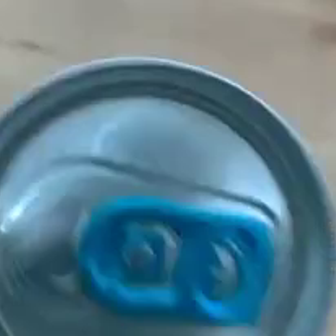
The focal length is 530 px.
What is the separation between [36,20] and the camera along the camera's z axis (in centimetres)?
19.5

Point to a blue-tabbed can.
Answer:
[142, 248]

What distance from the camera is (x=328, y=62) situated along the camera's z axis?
8.03 inches

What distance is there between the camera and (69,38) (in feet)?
0.646

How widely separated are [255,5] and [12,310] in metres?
0.153

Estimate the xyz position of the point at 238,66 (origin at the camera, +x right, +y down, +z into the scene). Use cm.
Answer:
(2.6, -3.8, 20.2)

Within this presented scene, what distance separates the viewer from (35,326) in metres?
0.088

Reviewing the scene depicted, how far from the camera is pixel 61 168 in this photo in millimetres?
89

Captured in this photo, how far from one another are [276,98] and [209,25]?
3.7cm

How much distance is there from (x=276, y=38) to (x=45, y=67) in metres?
0.088

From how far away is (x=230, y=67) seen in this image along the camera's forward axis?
201 mm

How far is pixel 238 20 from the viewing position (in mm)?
201

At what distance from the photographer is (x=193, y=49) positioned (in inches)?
7.87

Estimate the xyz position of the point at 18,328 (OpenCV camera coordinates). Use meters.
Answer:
(-0.025, 0.027, 0.087)
